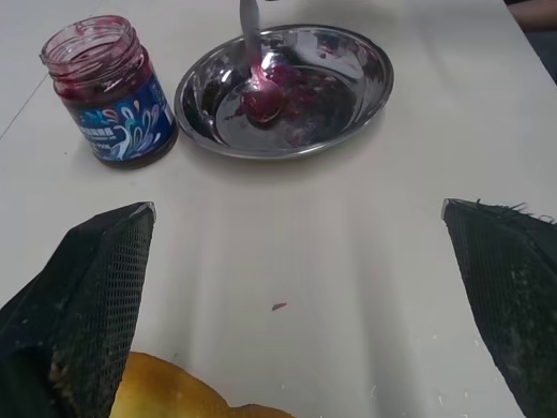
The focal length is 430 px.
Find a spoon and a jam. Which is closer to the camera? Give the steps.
Spoon: at (261, 95), depth ≈ 28.6 cm
Jam: at (98, 62), depth ≈ 22.2 cm
Comparison: 22.2 < 28.6
Closer: jam
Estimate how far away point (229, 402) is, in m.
0.169
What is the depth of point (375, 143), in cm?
25.3
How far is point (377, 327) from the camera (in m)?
0.179
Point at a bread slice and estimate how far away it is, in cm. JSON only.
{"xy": [160, 400], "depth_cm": 14.9}
